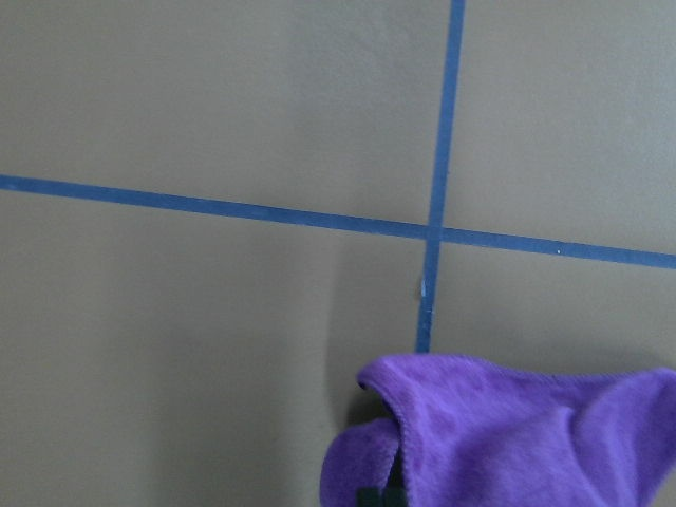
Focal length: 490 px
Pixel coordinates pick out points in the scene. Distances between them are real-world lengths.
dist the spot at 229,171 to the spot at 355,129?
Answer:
roughly 9.2 cm
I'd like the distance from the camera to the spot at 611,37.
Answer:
roughly 34.8 cm
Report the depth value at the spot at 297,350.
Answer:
roughly 33.3 cm
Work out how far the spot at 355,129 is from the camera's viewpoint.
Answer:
roughly 34.0 cm
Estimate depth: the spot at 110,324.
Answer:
roughly 33.0 cm
